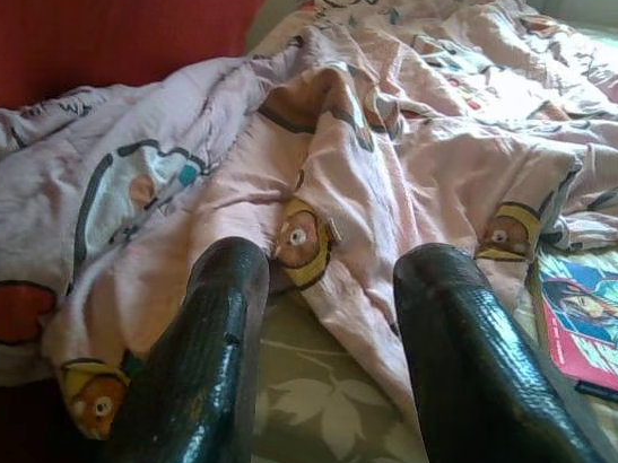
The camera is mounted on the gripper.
I want to know how far the spot at pixel <573, 350> is from the camera. It's 357 mm away.
which one is more distant the spot at pixel <224, 102> or the spot at pixel <165, 249> The spot at pixel <224, 102>, by depth.
If I'm looking through this camera, how far away is the spot at pixel <585, 326>? I'd estimate 381 mm.
Give me the range from the camera to the spot at pixel <295, 377>. The depth is 337 mm.
What's the distance to the spot at pixel <109, 207> from the camera position? Estimated at 377 mm.
The spot at pixel <307, 289> — depth? 334 mm, roughly.
